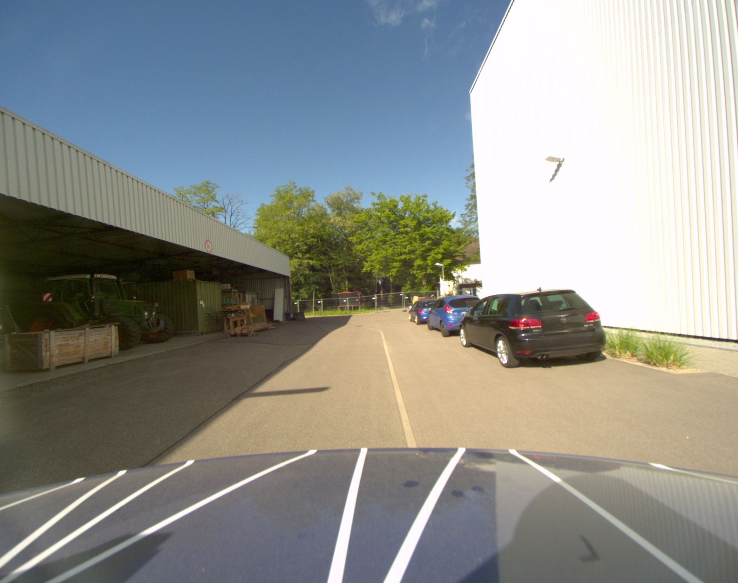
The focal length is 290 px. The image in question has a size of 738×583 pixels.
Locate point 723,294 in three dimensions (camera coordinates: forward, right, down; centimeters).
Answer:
(591, 709, 8)

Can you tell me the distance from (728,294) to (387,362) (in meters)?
7.14

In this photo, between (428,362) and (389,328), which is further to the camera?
(389,328)

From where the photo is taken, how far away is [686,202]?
658 centimetres

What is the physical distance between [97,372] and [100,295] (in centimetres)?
558

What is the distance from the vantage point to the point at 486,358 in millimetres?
7193

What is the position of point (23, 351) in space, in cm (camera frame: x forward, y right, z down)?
(680, -837, 146)

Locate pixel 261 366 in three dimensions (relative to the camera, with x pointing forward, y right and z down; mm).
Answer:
(7402, -2799, 1963)

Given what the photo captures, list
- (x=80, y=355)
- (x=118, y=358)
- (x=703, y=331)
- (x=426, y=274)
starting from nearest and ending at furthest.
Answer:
(x=703, y=331), (x=80, y=355), (x=118, y=358), (x=426, y=274)

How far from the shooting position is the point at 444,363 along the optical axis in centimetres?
707

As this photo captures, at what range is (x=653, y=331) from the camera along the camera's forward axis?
24.2 ft

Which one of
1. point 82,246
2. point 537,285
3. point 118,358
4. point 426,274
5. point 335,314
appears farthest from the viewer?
point 426,274

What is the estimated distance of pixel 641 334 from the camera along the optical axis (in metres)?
7.73

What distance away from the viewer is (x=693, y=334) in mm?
6471

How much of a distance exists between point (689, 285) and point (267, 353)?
36.3 ft

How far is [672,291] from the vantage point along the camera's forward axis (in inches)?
273

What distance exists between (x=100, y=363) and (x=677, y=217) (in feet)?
51.6

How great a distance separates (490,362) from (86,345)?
10.8m

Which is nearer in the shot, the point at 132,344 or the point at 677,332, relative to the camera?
the point at 677,332

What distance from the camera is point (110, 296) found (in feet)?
37.6

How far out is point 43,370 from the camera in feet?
22.4

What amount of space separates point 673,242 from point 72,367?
50.1ft

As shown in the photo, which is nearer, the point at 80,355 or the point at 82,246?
the point at 80,355
